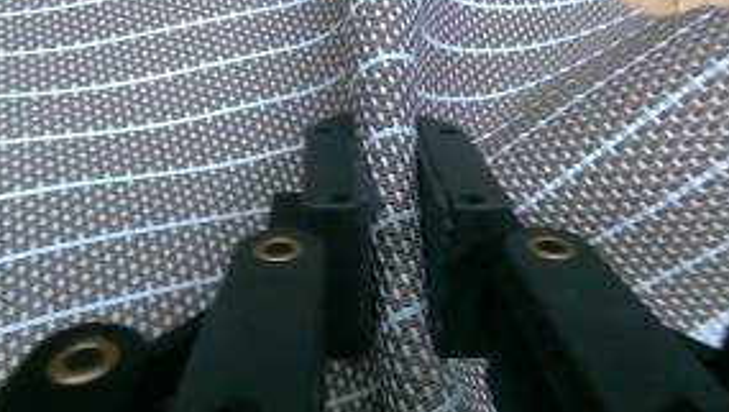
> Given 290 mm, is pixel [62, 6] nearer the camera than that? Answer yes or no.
Yes.
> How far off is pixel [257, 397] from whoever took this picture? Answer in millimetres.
54
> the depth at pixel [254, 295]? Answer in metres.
0.067
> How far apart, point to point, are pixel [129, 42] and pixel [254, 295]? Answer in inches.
3.5
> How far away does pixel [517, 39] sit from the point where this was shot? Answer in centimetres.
13.6
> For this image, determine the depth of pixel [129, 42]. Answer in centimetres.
12.8
